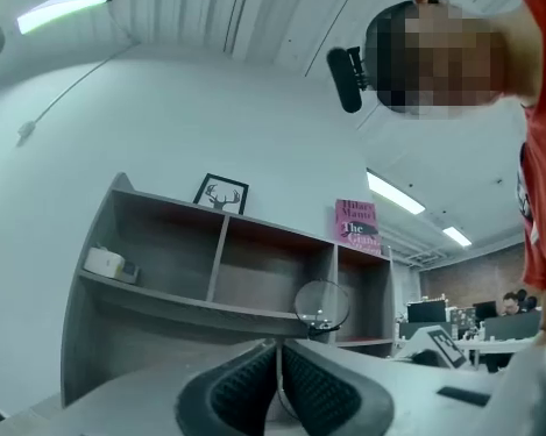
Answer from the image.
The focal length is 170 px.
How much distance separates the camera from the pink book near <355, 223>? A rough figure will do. 25 in
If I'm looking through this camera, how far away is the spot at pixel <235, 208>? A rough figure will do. 21 in
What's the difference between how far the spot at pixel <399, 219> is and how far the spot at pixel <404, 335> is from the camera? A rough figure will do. 41 in
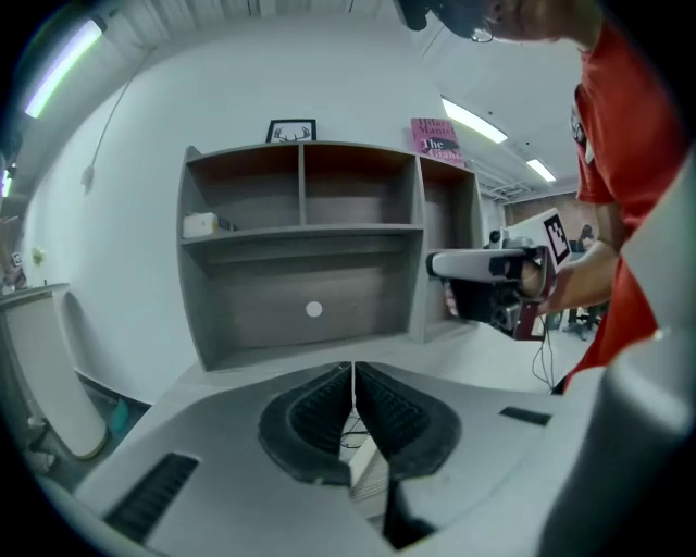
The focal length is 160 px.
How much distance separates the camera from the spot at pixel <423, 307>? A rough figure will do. 17 in
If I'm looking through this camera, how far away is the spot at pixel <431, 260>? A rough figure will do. 6 in
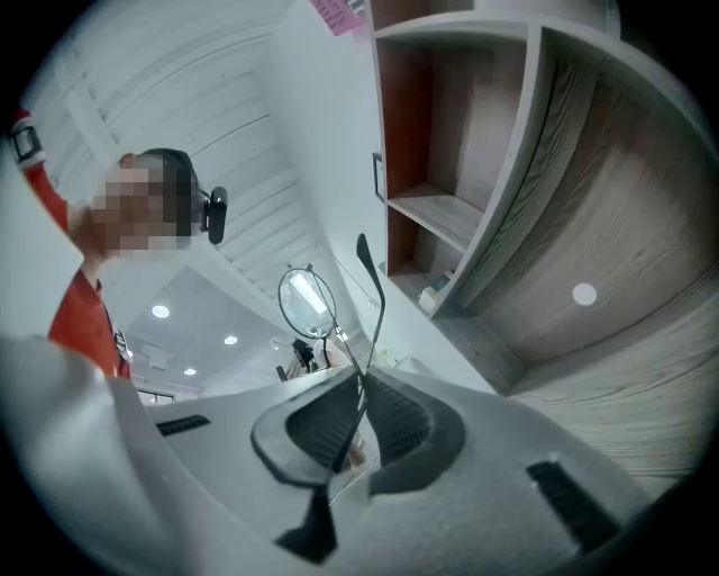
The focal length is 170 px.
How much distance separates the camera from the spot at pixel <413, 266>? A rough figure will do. 24 in
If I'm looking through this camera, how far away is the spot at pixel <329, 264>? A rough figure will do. 109 in
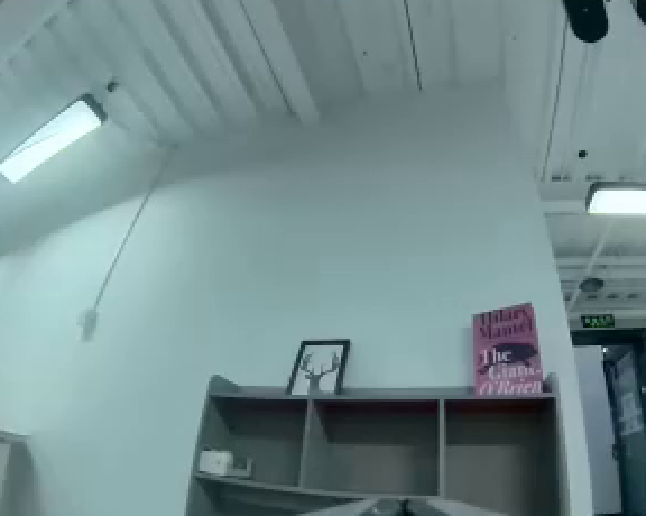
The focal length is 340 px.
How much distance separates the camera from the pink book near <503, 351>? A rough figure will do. 27 in
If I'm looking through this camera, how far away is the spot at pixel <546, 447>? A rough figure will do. 21 in
